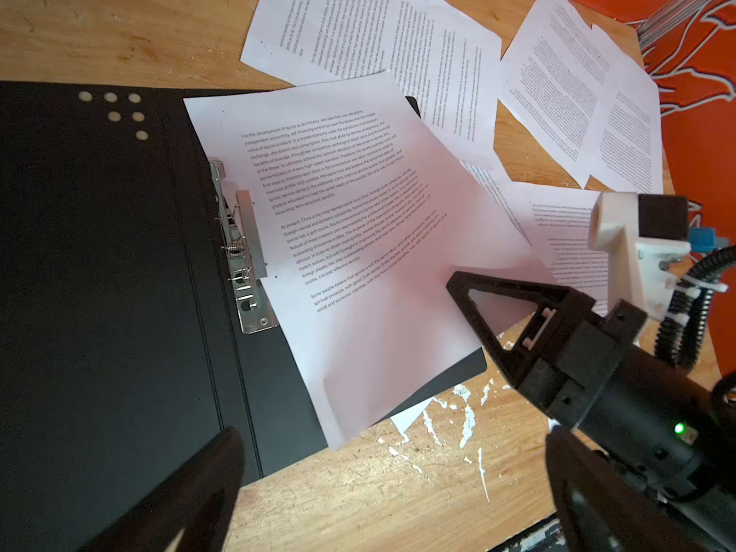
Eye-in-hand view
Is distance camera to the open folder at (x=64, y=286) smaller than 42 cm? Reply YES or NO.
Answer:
YES
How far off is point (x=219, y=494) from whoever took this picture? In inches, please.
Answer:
3.2 in
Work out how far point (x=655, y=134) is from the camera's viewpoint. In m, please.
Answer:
0.549 m
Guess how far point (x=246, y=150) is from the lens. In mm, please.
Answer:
284 mm
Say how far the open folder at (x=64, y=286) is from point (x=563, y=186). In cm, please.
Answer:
54.9 cm
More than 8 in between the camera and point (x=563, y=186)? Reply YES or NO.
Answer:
YES
